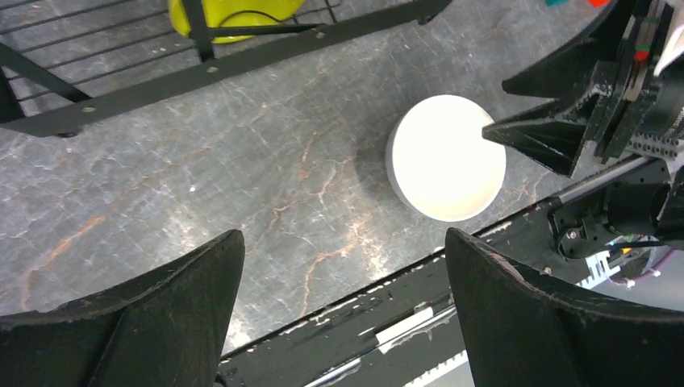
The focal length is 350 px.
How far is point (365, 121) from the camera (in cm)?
37.0
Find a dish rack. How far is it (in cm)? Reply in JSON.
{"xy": [98, 60], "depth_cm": 30.8}
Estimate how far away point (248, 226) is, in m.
0.342
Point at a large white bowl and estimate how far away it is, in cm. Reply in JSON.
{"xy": [445, 163], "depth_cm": 35.8}
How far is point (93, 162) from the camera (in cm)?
30.8
